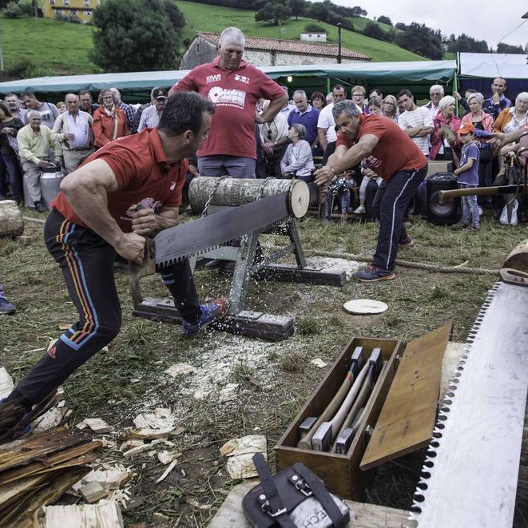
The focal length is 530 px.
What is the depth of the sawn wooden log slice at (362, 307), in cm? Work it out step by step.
Edges: (342, 307), (388, 307)
Real span: about 37.3 cm
Span in pixels = 388 - 342 = 46 px
Depth = focal length * real span / span in pixels = 530 * 37.3 / 46 = 429.8 cm
